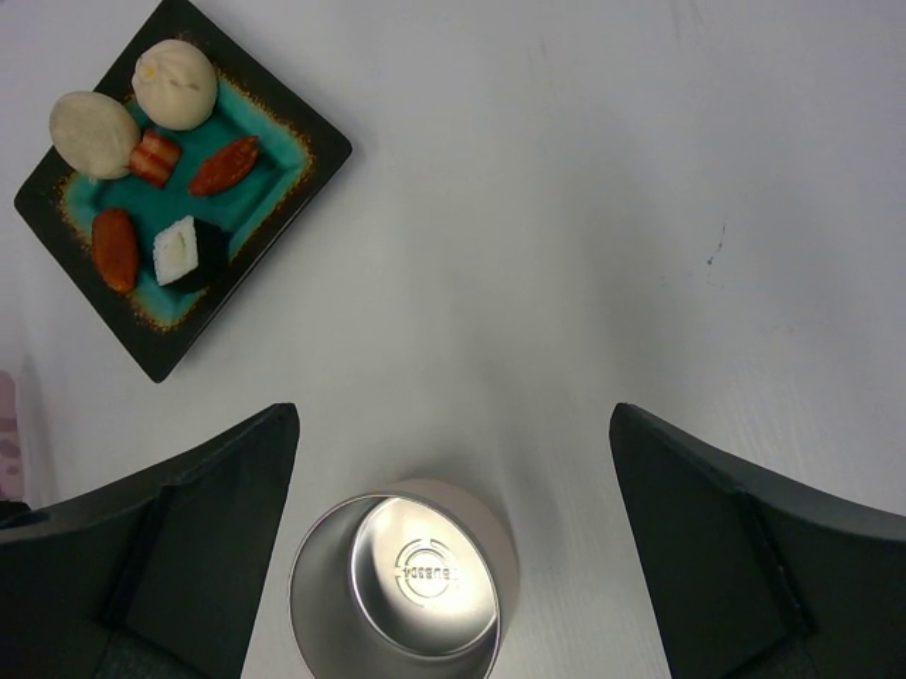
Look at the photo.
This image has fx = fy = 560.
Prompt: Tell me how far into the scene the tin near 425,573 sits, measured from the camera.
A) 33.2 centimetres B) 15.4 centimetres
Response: A

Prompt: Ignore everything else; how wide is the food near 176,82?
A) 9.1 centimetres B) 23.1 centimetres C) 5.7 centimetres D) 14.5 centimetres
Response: C

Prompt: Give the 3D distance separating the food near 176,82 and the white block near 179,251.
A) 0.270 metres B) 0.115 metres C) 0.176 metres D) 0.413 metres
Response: B

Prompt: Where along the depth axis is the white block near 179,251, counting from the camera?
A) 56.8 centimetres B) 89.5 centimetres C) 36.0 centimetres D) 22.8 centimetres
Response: C

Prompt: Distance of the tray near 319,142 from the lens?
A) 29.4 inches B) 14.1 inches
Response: B

